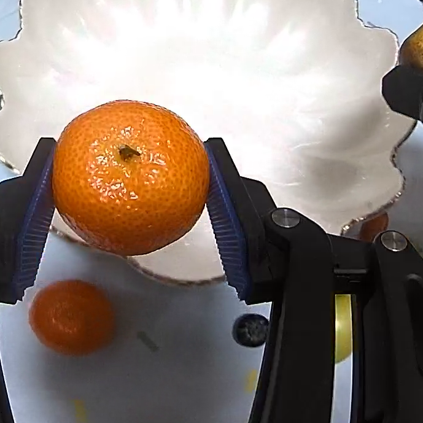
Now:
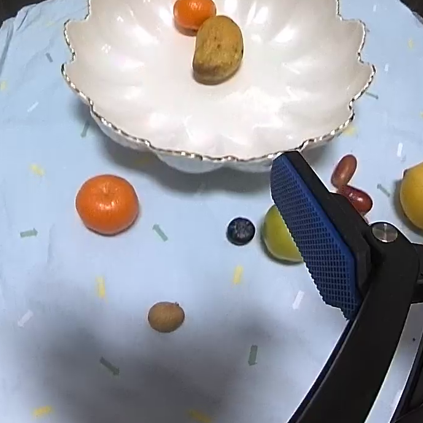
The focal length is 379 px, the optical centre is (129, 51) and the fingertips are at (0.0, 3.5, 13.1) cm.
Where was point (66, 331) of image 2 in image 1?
out of view
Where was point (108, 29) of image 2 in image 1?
[51, 45]
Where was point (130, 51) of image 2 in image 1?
[82, 72]
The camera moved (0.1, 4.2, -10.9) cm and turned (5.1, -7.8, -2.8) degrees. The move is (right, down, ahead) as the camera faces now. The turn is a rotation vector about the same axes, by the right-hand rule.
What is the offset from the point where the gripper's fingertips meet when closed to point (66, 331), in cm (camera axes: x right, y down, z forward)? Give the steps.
Same point in image 1: out of view, so can't triangulate
Depth ≈ 20.3 cm
Right of the camera ≈ -4.3 cm
Down from the camera ≈ 19.0 cm
From the fingertips = (right, down, depth) - fingertips = (-4.3, 19.0, 20.3) - (0.0, 3.5, 13.1) = (-4.3, 15.5, 7.2) cm
Would the fingertips close on that exact spot? no
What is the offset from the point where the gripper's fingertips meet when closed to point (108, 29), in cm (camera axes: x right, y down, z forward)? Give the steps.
Same point in image 1: (51, 45)
Lens distortion: small
Corrected for the turn = (51, 45) rotated by (-5.1, 7.8, 2.8) degrees = (103, 76)
Disparity in y = 76 - 29 = 47 px
Pixels from centre = 76 - 51 = 25 px
Depth = (focal length · move down - pixels from centre · move ahead) / disparity = (379 · 4.2 - 25 · (-10.9)) / 47 = (1591.8 - (-272.5)) / 47 = 1864.3 / 47 = 39.7 cm
Right of the camera = (x - centre x) · depth / focal length = (108 - 129) · 39.7 / 379 = -2.2 cm
Down from the camera = (y - centre y) · depth / focal length = (29 - 51) · 39.7 / 379 = -2.3 cm
From the fingertips = (right, down, depth) - fingertips = (-2.2, -2.3, 39.7) - (0.0, 3.5, 13.1) = (-2.2, -5.8, 26.6) cm
Would the fingertips close on that exact spot? no
